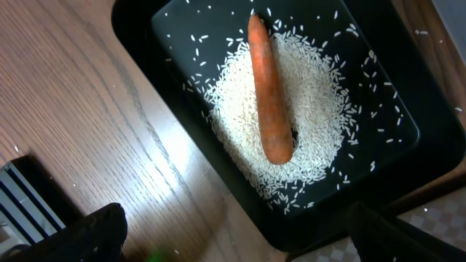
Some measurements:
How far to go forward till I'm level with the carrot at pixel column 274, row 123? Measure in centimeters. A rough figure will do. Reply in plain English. Projected onto the approach axis, the distance from the fingertips to the carrot at pixel column 274, row 123 comes to 12 cm.
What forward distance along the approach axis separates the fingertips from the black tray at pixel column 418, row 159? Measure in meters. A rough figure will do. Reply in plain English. Ignoring sideways offset, the black tray at pixel column 418, row 159 is ahead of the fingertips along the tool axis by 0.12 m.
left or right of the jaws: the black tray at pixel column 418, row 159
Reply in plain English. In the photo, the black tray at pixel column 418, row 159 is found to the right of the gripper.
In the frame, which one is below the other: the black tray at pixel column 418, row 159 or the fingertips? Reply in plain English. In the frame, the fingertips are below the black tray at pixel column 418, row 159.
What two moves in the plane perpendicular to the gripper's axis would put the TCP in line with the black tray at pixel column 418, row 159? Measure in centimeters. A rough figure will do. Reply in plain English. To line the gripper up with the black tray at pixel column 418, row 159 in its own frame, it should move 17 cm right and 5 cm down.
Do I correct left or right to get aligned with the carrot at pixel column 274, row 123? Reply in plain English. Measured against the claw, the carrot at pixel column 274, row 123 lies right.
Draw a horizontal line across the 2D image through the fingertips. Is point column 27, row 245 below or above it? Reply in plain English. In the 2D image, point column 27, row 245 is below the fingertips.
